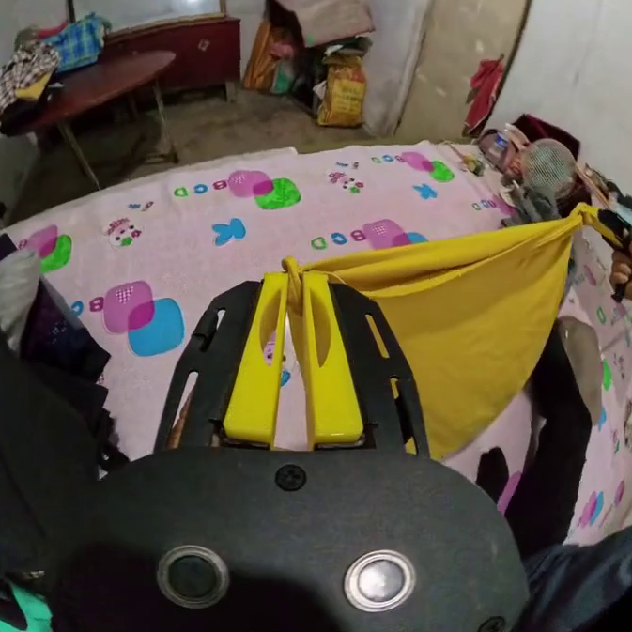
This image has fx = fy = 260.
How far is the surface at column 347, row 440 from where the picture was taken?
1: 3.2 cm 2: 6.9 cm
2
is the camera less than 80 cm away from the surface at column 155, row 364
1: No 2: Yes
2
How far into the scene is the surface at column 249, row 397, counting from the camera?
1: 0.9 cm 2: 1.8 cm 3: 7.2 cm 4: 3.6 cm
3
